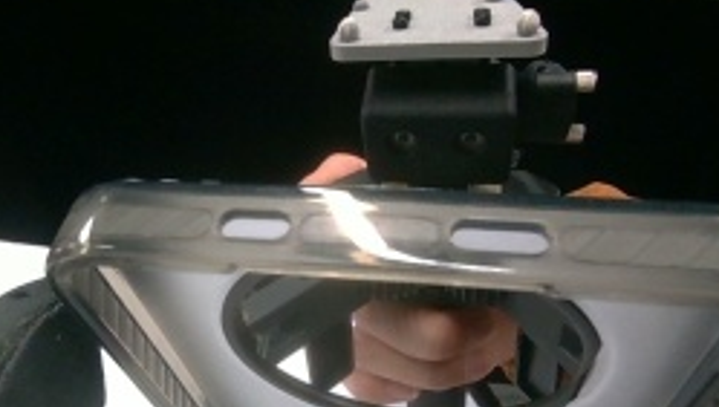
<question>The spot at pixel (154,134) vs the spot at pixel (408,15): how much deeper into the scene is the first (centimeters)?</question>
<answer>94.4</answer>
<question>How far is the spot at pixel (446,53) from the spot at pixel (408,15) (centimeters)?</question>
<answer>1.8</answer>
<question>Which has the lower depth value, the spot at pixel (203,10) or the spot at pixel (446,53)?</question>
<answer>spot at pixel (446,53)</answer>
<question>How far is the spot at pixel (220,160) from where the picture was taken (centimeters)?</question>
<answer>113.9</answer>
<question>please estimate depth for the spot at pixel (38,142)
(in centimeters)</question>
<answer>113.0</answer>
